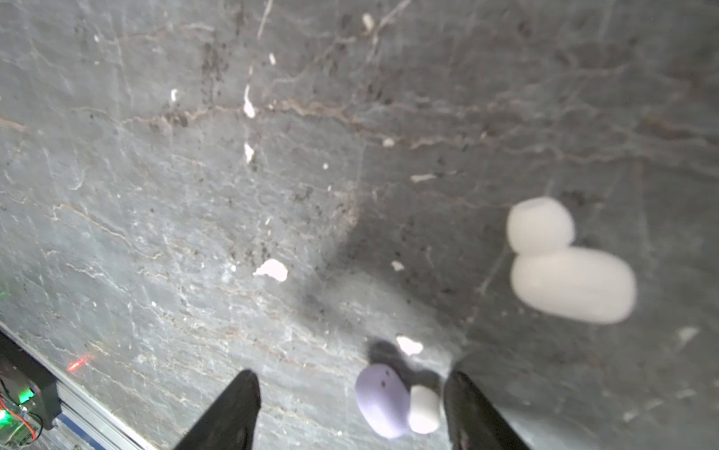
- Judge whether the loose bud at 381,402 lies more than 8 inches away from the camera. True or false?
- False.
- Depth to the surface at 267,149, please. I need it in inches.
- 3.5 inches.
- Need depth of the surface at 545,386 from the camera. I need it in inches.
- 3.4 inches.
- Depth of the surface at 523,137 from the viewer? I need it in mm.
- 65 millimetres.
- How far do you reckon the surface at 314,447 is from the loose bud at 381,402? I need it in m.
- 0.069 metres.
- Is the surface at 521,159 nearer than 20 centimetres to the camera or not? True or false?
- True.
